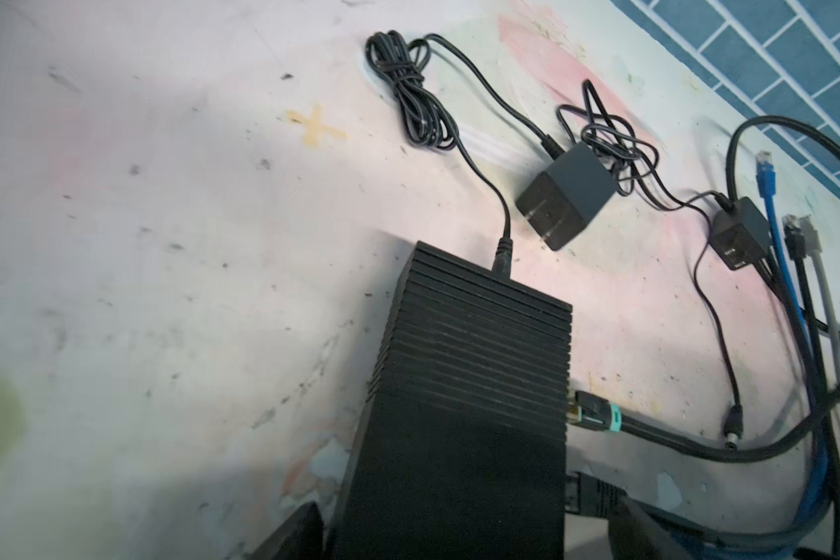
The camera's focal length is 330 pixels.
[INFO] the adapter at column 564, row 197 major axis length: 2 in
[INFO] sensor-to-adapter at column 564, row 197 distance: 7 in
